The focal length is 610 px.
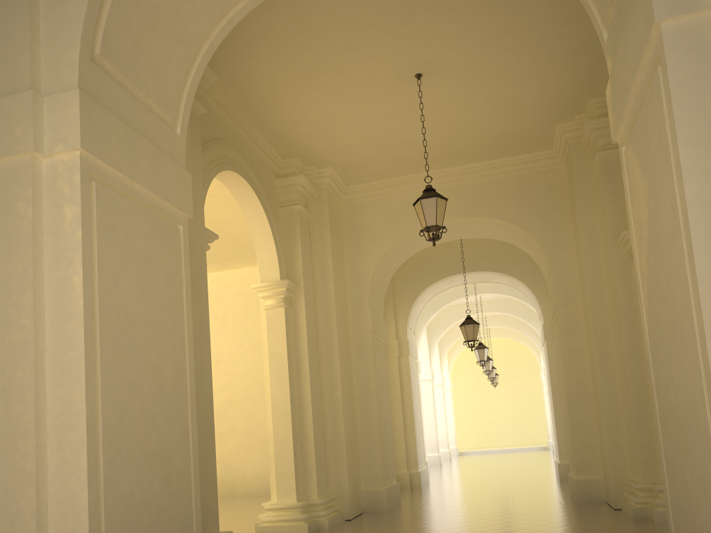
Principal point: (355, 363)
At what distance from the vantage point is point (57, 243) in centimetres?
407

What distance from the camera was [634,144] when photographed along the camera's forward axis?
405 centimetres

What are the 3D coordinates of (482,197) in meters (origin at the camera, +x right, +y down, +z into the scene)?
(2.49, -3.27, 11.96)

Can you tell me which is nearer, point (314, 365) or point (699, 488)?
point (699, 488)

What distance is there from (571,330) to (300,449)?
5.43 metres

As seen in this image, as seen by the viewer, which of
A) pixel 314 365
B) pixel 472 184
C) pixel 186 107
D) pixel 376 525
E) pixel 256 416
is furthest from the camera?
pixel 256 416

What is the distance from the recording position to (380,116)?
981 centimetres

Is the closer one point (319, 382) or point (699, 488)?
point (699, 488)

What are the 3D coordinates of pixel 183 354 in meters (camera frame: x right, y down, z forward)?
(-1.45, -0.07, 5.13)

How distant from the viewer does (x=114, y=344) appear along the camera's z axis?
4242mm

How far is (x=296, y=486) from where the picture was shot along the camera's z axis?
1018 centimetres

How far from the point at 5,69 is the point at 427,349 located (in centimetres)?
2202

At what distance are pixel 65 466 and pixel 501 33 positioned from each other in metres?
7.46

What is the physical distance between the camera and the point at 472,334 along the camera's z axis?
14491mm

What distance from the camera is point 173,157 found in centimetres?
530

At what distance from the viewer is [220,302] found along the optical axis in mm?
18218

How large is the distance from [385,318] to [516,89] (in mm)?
8185

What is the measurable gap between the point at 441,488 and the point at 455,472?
4.94 m

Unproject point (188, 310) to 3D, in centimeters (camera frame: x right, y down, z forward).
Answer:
(-145, -46, 529)

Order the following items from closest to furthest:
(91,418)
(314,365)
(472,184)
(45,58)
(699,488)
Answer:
(699,488)
(91,418)
(45,58)
(314,365)
(472,184)

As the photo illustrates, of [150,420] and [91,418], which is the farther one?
[150,420]

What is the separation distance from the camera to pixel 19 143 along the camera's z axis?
4.06 m

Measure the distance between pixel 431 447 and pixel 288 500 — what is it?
1566 centimetres
